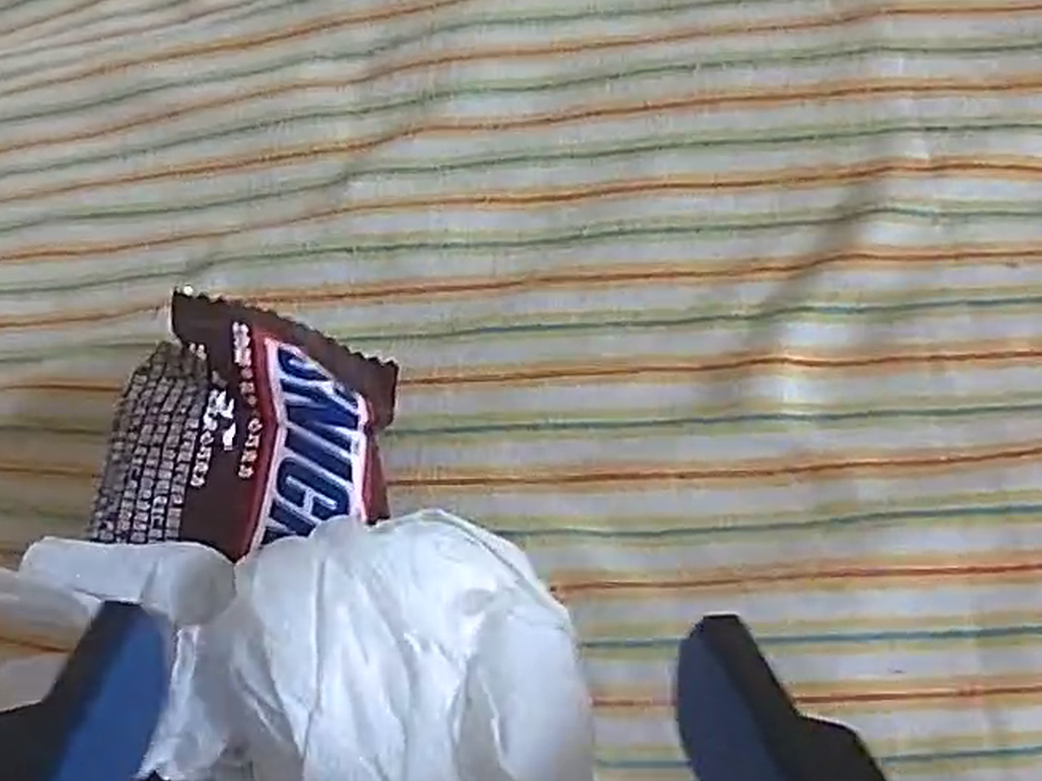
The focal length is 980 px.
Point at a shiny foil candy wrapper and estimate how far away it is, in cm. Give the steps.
Position in the image: (269, 447)
Opposite edges: (118, 413), (379, 455)
Span in pixels = √((379 − 118)² + (455 − 413)²) = 264 px
True span ≈ 4.1 cm
Distance = focal length × true span / span in pixels = 980 × 4.1 / 264 = 15.2 cm
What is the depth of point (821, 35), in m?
0.167
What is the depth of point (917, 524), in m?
0.129
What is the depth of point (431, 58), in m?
0.197
